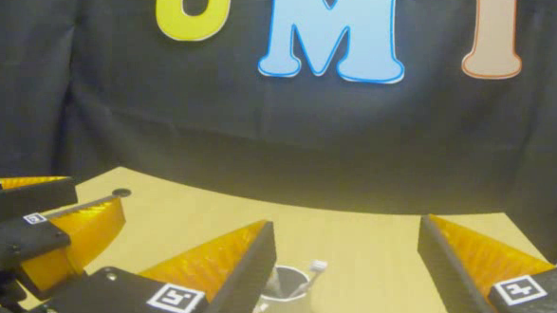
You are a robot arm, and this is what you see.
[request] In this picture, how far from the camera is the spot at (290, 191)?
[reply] around 31.0in
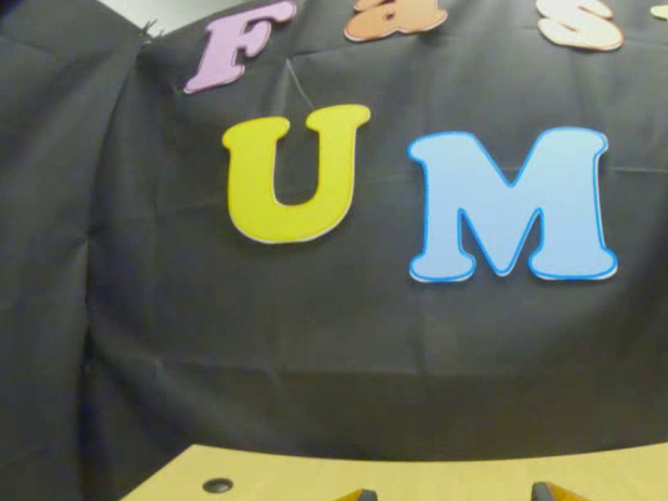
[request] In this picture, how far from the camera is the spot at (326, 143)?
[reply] around 29.2in
